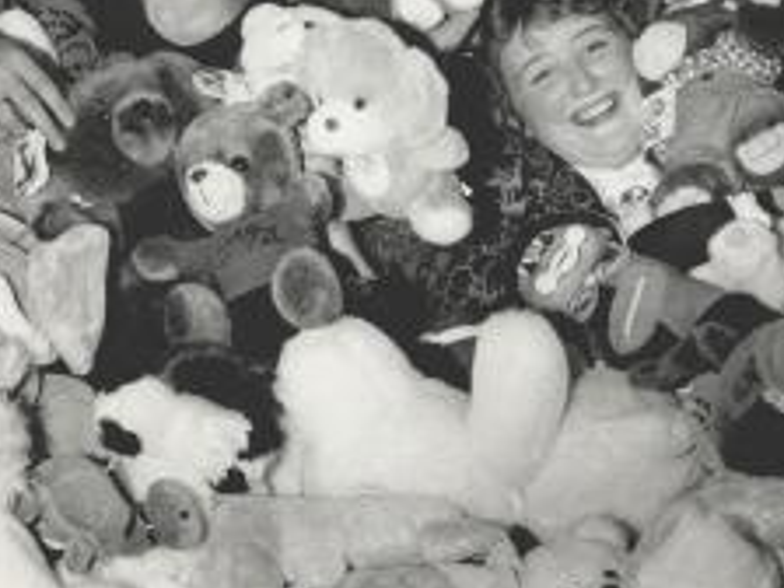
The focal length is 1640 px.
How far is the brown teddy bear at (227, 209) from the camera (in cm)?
159.2
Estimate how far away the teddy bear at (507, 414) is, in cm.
151.5
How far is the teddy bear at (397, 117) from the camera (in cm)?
162.3
